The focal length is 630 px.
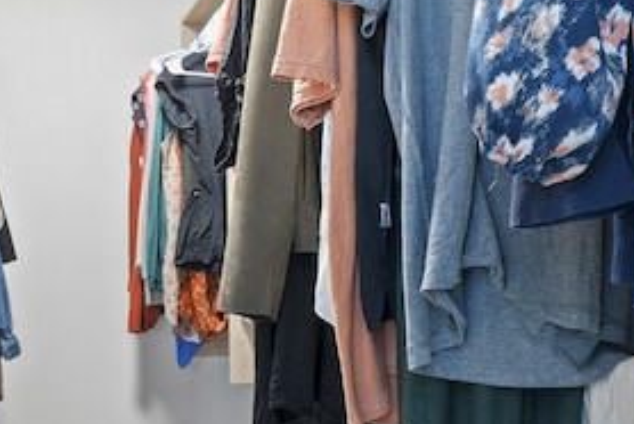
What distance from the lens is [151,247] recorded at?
5.84 ft

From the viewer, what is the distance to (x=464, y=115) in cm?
76

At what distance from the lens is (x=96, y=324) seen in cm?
210

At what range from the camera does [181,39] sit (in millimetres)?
2291

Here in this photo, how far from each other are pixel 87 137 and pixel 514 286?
1.72 metres

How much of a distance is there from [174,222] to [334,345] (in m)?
0.80

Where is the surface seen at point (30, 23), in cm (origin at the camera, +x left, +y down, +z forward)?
(97, -64, 206)

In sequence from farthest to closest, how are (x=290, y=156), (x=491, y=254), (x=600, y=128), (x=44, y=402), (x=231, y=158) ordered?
1. (x=44, y=402)
2. (x=231, y=158)
3. (x=290, y=156)
4. (x=491, y=254)
5. (x=600, y=128)

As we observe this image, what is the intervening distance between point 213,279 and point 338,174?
846 mm

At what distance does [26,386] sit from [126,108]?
1026 mm

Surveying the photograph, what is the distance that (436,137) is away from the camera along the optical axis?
800mm

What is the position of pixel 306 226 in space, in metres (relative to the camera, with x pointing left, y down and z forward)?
(0.02, 0.02, 0.97)

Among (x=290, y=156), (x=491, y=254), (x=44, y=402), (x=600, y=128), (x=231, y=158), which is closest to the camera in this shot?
(x=600, y=128)

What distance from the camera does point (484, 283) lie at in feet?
2.57

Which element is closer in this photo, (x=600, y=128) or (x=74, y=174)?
(x=600, y=128)

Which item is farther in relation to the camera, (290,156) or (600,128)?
(290,156)

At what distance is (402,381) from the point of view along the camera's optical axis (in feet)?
2.70

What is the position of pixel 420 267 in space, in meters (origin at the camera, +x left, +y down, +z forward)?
(-0.11, 0.07, 0.77)

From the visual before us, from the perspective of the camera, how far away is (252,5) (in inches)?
43.6

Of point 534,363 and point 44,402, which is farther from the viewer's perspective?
point 44,402

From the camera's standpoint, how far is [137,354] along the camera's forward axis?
2.15 metres

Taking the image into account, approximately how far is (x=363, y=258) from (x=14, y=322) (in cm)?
160

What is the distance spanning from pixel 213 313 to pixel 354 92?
95 centimetres
